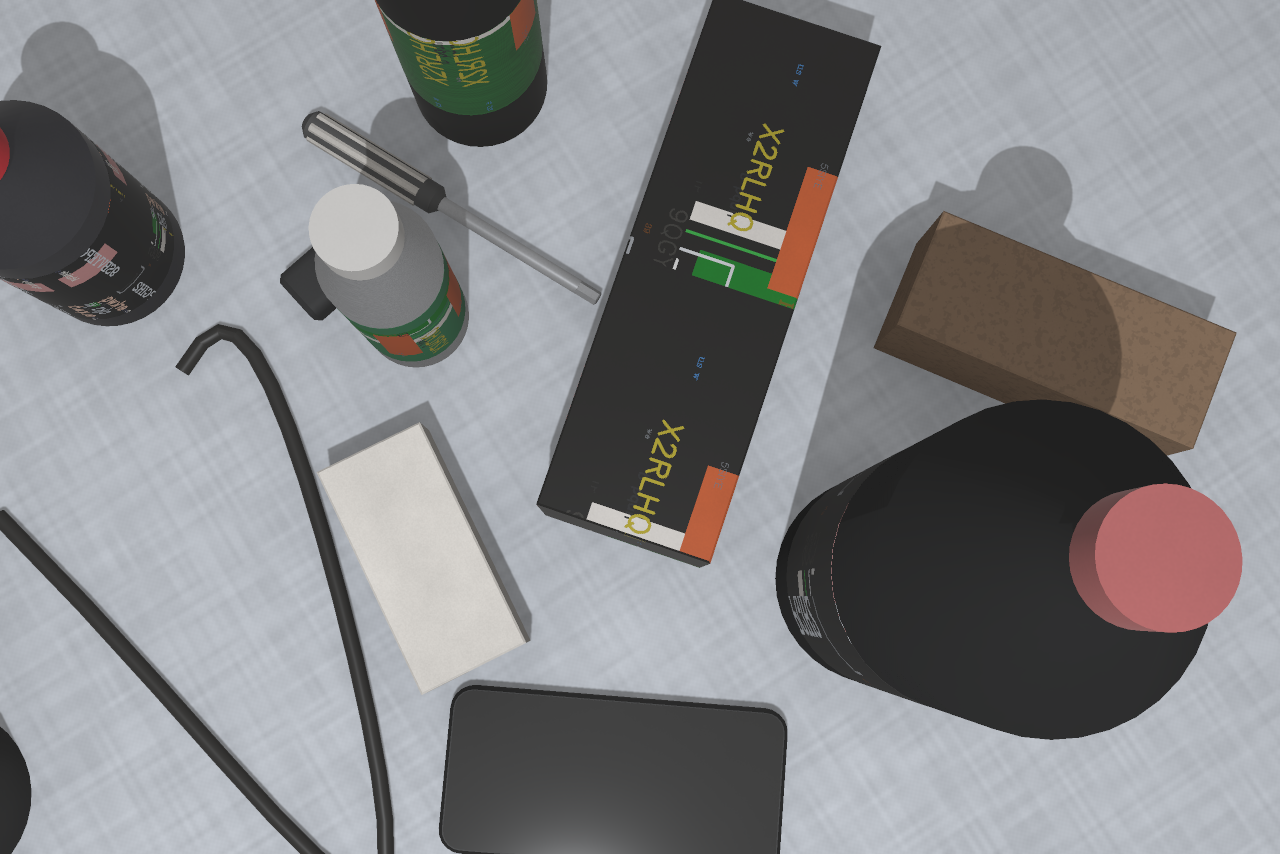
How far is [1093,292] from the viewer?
1.786 feet

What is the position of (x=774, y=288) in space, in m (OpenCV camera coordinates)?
(0.052, -0.054, 0.525)

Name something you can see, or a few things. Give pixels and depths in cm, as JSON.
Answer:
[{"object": "screwdriver", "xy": [424, 192], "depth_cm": 58.6}, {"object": "phone", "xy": [610, 775], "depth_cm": 56.1}]

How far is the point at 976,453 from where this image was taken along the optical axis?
338 millimetres

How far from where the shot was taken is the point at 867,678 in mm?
460

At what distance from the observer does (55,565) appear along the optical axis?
0.57 meters

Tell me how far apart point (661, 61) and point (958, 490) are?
1.108ft

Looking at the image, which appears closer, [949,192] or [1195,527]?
[1195,527]

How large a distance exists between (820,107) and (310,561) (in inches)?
11.21

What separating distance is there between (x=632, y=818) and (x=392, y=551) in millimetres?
148

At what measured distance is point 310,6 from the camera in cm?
61.0

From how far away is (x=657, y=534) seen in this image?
0.51 m

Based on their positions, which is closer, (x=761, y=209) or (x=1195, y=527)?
(x=1195, y=527)

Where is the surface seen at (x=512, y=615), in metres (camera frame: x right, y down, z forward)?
(-0.052, 0.077, 0.548)

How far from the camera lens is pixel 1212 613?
10.69 inches

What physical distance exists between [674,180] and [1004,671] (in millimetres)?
269

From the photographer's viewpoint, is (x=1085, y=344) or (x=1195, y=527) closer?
(x=1195, y=527)

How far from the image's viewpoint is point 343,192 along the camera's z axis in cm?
45.2
